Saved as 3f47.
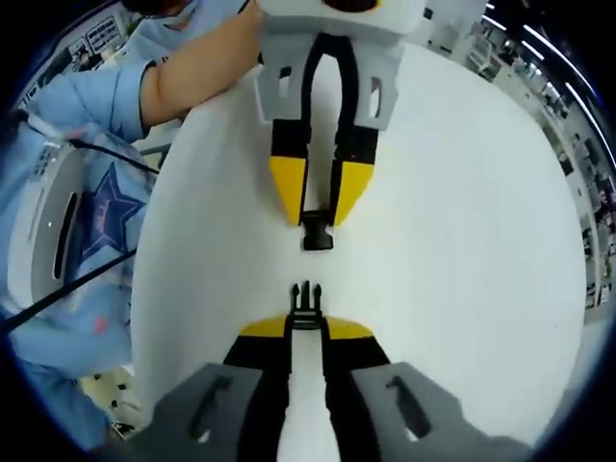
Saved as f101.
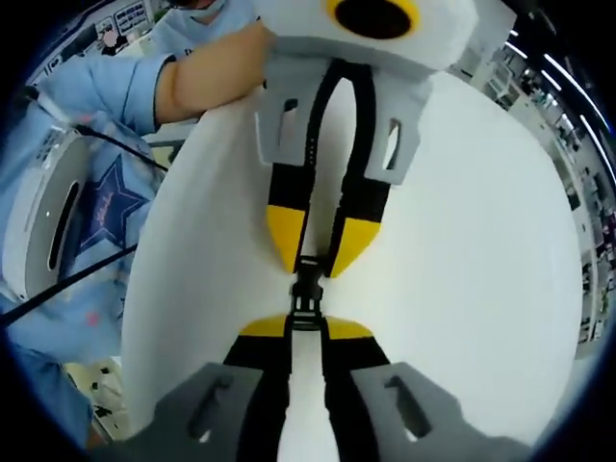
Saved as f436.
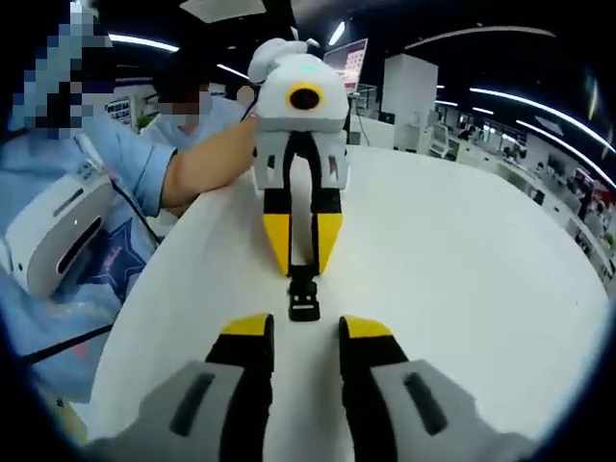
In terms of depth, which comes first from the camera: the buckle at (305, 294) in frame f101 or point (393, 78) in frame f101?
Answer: Point (393, 78) in frame f101.
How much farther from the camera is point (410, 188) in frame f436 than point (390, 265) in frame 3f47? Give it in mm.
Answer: 211 mm.
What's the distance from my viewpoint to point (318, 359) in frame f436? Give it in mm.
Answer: Approximately 109 mm.
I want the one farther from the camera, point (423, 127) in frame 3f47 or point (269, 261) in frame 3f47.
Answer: Point (423, 127) in frame 3f47.
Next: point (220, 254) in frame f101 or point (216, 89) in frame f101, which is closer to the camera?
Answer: Point (220, 254) in frame f101.
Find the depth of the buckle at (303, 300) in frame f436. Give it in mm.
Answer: Approximately 135 mm.
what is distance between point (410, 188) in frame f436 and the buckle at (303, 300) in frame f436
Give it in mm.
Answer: Approximately 317 mm.
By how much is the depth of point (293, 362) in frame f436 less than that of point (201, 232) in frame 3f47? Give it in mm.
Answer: 33 mm.
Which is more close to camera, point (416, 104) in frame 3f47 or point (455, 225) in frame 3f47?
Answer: Point (455, 225) in frame 3f47.
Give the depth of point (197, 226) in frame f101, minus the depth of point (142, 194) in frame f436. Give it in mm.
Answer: -92 mm.
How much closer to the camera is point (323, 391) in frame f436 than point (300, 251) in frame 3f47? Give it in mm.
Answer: 46 mm.
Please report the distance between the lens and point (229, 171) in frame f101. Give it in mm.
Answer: Approximately 160 mm.
